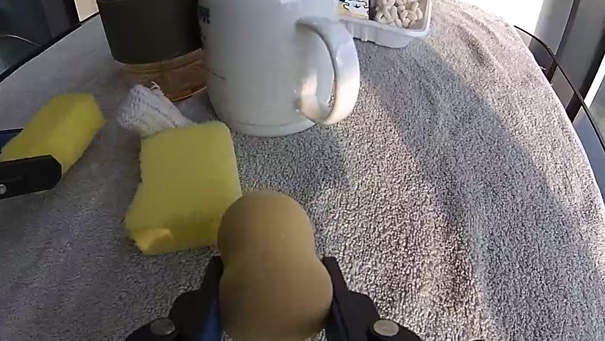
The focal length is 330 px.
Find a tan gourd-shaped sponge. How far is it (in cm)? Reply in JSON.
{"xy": [275, 283], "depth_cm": 8.9}
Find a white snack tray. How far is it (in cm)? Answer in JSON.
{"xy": [382, 34], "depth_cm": 29.8}
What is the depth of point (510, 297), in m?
0.132
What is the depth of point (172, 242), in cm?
14.8
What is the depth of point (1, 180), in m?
0.122
